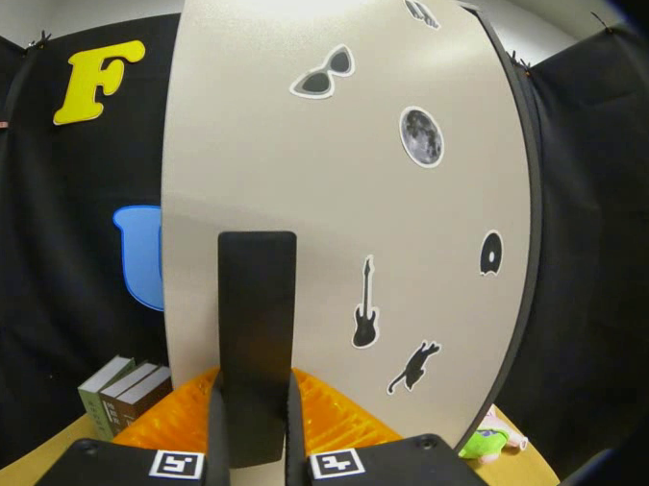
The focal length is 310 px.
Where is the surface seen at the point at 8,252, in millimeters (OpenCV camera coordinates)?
(-854, 34, 538)

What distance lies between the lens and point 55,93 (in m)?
0.548

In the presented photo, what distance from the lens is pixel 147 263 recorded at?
615 mm

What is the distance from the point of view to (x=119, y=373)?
1.401 feet

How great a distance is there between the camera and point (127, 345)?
24.47 inches

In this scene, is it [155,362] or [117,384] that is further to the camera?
[155,362]

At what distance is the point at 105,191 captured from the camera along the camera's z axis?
0.600 meters

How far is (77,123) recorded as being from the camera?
573 mm

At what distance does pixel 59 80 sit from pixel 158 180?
0.547 m

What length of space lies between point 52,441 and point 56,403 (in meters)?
0.297

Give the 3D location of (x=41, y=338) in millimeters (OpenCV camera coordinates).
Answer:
(-751, 316, 564)

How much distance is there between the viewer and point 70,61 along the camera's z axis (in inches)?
21.52

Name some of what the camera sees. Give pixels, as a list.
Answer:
- guitar (365, 308)
- tan wooden table (21, 472)
- moon (421, 136)
- little green plush toy (487, 441)
- cabinet door (310, 169)
- cat (413, 367)

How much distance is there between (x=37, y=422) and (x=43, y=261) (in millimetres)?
654

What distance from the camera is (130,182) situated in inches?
23.95

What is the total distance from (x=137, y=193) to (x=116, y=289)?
267 mm

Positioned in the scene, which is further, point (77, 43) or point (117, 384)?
point (77, 43)
